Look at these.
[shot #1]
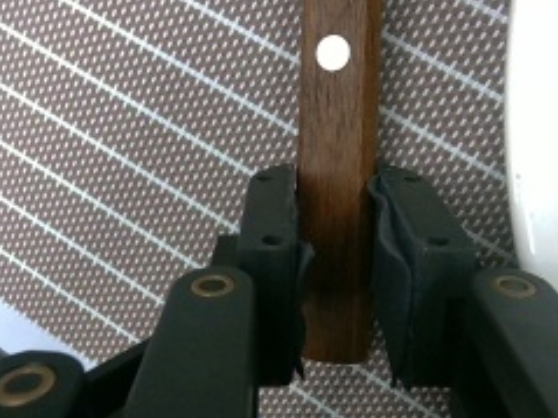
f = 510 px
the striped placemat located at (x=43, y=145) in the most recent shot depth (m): 0.12
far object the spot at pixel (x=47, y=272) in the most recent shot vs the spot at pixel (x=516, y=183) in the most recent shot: spot at pixel (x=47, y=272) in the most recent shot
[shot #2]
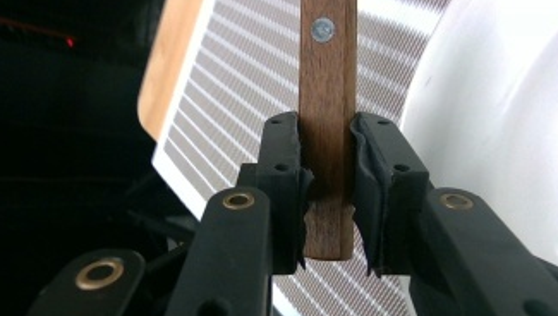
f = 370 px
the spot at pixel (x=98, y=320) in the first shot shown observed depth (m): 0.13
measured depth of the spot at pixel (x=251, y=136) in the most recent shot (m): 0.24
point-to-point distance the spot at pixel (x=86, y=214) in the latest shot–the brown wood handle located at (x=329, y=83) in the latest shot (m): 1.23
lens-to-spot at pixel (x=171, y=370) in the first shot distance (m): 0.06
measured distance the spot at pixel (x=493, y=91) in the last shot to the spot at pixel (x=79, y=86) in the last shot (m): 1.45
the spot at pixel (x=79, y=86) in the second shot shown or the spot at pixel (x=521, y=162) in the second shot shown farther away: spot at pixel (x=79, y=86) in the second shot shown
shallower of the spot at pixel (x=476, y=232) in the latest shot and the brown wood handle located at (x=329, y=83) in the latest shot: spot at pixel (x=476, y=232) in the latest shot
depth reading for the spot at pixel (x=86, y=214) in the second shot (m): 1.17
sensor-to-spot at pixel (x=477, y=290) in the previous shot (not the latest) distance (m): 0.07
